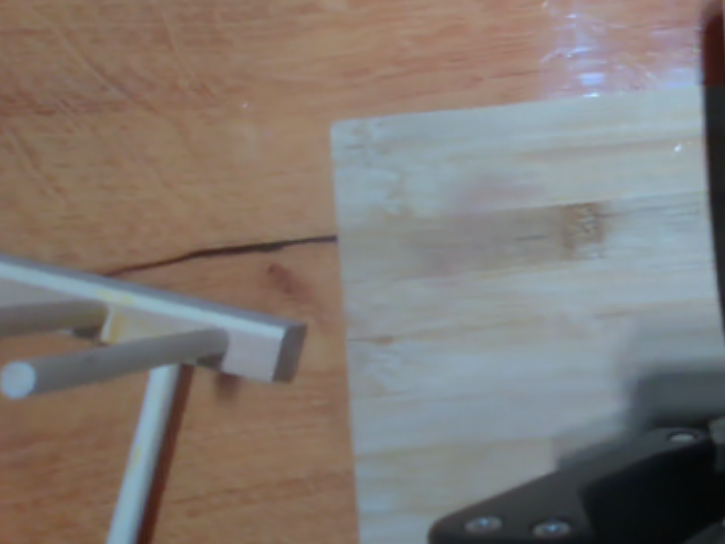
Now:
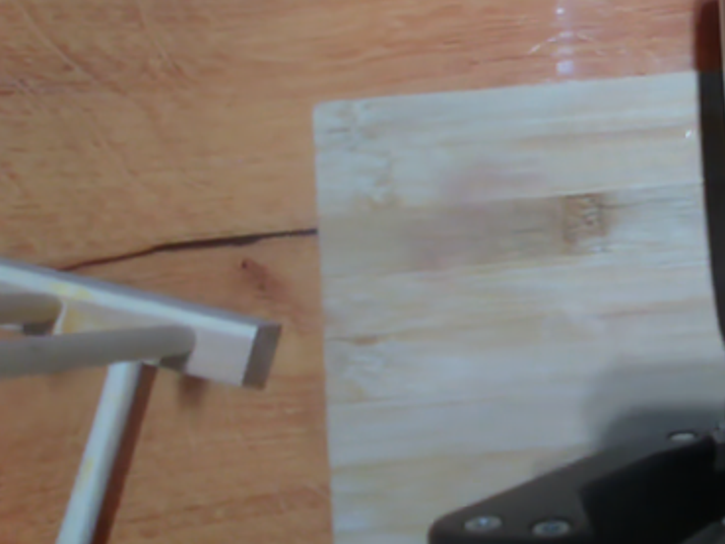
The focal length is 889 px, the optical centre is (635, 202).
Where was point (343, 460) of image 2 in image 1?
[366, 448]
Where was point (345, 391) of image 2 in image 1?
[366, 386]
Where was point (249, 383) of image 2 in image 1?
[278, 379]
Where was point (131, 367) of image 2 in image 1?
[171, 368]
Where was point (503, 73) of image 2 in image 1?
[506, 89]
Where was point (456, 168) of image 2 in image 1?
[463, 181]
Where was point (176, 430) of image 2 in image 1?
[214, 421]
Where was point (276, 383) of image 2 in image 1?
[303, 378]
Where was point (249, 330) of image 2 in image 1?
[277, 331]
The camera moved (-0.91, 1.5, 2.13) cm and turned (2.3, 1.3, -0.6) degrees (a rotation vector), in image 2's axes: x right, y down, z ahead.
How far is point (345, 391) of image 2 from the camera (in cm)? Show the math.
In image 1: (366, 386)
Lens distortion: small
Corrected for the turn = (366, 386) rotated by (-2.3, -1.3, 0.6) degrees = (339, 422)
Disparity in y = 422 - 391 = 31 px
Pixels from centre = 422 - 202 = 220 px
Depth = (focal length × move down - pixels from centre × move ahead) / disparity = (889 × 1.5 - 220 × 2.13) / 31 = (1333.5 - 468.6) / 31 = 864.9 / 31 = 27.9 cm
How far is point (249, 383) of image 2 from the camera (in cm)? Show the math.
In image 1: (278, 379)
Lens distortion: small
Corrected for the turn = (278, 379) rotated by (-2.3, -1.3, 0.6) degrees = (249, 414)
Disparity in y = 414 - 383 = 31 px
Pixels from centre = 414 - 202 = 212 px
Depth = (focal length × move down - pixels from centre × move ahead) / disparity = (889 × 1.5 - 212 × 2.13) / 31 = (1333.5 - 451.56) / 31 = 881.94 / 31 = 28.4 cm
